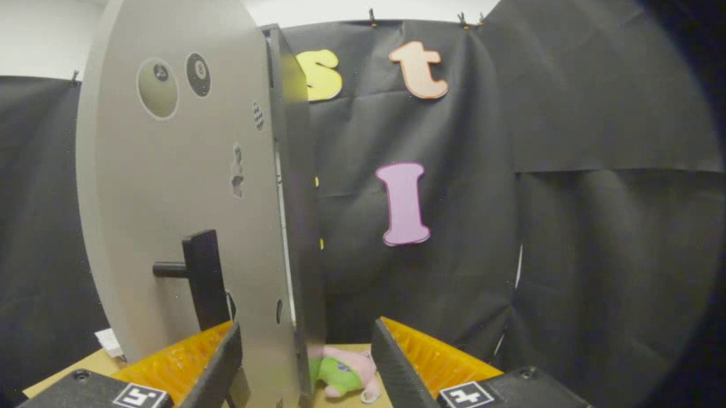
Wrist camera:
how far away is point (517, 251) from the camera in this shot 103.2 centimetres
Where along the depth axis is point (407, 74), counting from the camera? 101.9 centimetres
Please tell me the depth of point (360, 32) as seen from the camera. 101.8 centimetres
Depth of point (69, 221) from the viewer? 79.2 centimetres
